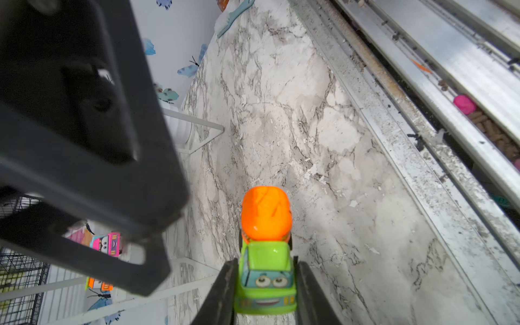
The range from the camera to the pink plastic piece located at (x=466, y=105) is 0.14 metres.
